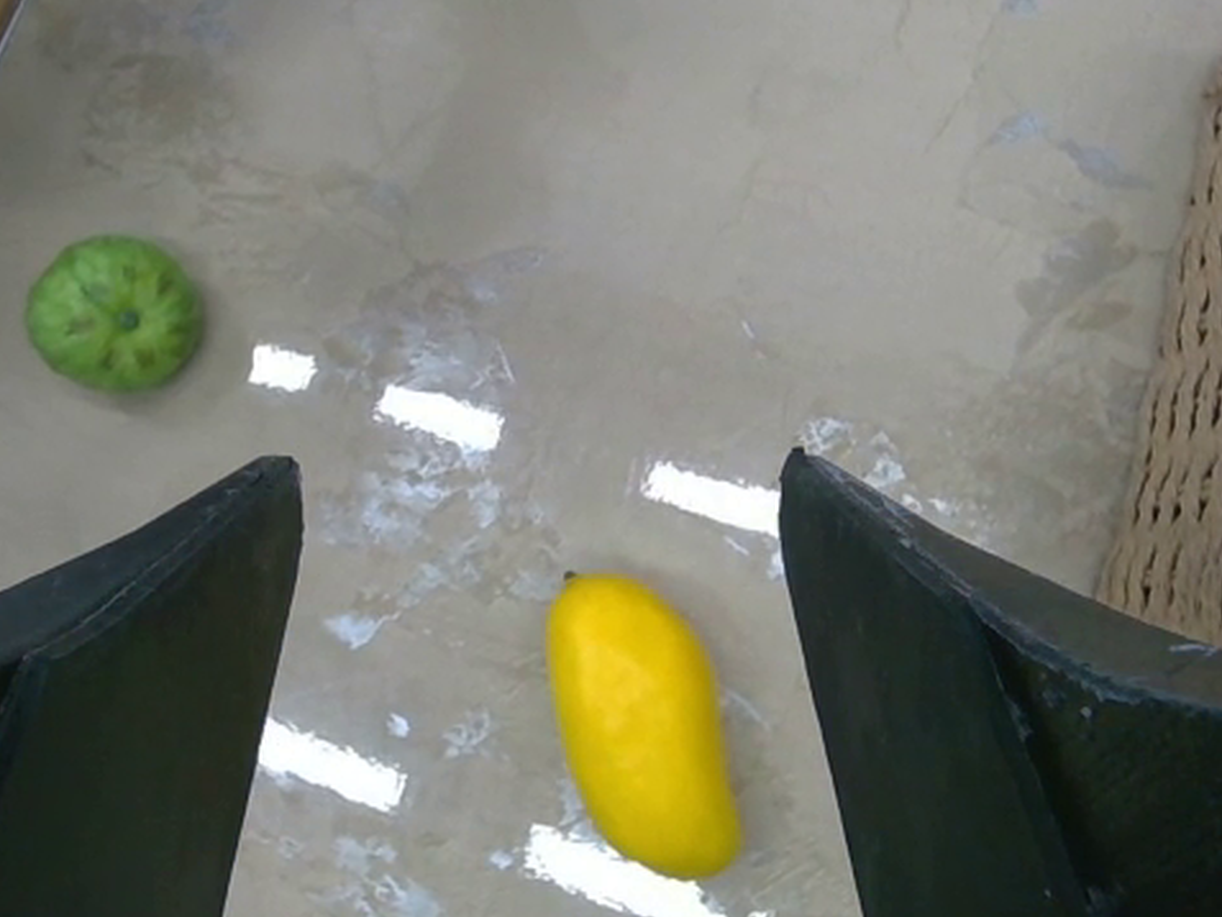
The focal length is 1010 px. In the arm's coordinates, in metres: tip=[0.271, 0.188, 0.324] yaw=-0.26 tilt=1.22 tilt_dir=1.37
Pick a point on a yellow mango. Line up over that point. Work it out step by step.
Yellow mango: pixel (631, 672)
Where the gripper would land: (655, 617)
Error right in the picture ≈ -0.009 m
Error up in the picture ≈ -0.021 m
Picture right, in the arm's axes = (cos(yaw), sin(yaw)) = (cos(-0.26), sin(-0.26)) = (0.966, -0.257)
Picture up, in the arm's axes = (-sin(yaw), cos(yaw)) = (0.257, 0.966)
Move = error right × picture right + error up × picture up = -0.009 × (0.966, -0.257) + (-0.021) × (0.257, 0.966) = (-0.014, -0.018) m
New position = tip + move = (0.271, 0.188) + (-0.014, -0.018) = (0.257, 0.170) m
Length of the move = √((-0.014)² + (-0.018)²) = 0.023 m
Lined up before the move (within 0.02 m)? 0.023 ≥ 0.02, so no
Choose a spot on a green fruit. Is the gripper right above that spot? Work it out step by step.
Green fruit: pixel (111, 313)
Where the gripper would land: (655, 617)
Error right in the picture ≈ -0.237 m
Error up in the picture ≈ 0.133 m
Picture right, in the arm's axes = (cos(yaw), sin(yaw)) = (cos(-0.26), sin(-0.26)) = (0.966, -0.257)
Picture up, in the arm's axes = (-sin(yaw), cos(yaw)) = (0.257, 0.966)
Move = error right × picture right + error up × picture up = -0.237 × (0.966, -0.257) + 0.133 × (0.257, 0.966) = (-0.195, 0.189) m
New position = tip + move = (0.271, 0.188) + (-0.195, 0.189) = (0.076, 0.377) m
Length of the move = √((-0.195)² + 0.189²) = 0.272 m
Lined up (within 0.02 m)? 0.272 ≥ 0.02, so no
